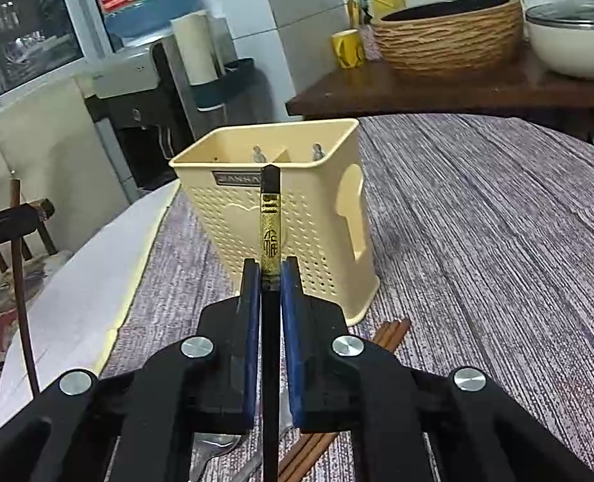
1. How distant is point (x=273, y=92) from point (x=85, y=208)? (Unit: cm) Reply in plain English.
Point (x=85, y=208) and point (x=273, y=92) are 63.5 centimetres apart.
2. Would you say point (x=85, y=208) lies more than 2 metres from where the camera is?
No.
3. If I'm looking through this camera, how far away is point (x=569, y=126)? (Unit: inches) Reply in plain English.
From the viewpoint of this photo, point (x=569, y=126) is 24.5 inches away.
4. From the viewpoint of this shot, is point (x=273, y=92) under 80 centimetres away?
No.
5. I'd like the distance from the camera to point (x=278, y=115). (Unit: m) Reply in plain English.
In camera coordinates, point (x=278, y=115) has a depth of 1.056 metres.
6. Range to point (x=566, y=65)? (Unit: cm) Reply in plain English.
Seen from the camera, point (x=566, y=65) lies at a depth of 56.4 centimetres.
